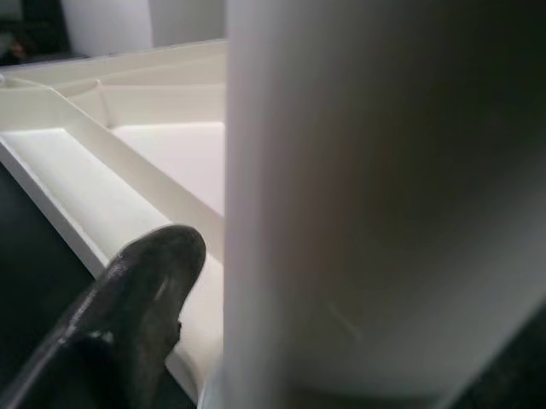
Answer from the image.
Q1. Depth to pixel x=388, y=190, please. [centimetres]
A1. 6.8 centimetres.

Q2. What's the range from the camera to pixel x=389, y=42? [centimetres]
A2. 6.4 centimetres.

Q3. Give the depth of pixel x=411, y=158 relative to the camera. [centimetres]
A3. 6.6 centimetres.

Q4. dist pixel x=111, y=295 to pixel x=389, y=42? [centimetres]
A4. 7.0 centimetres.

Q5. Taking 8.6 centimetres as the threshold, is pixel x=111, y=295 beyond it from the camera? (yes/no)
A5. No.

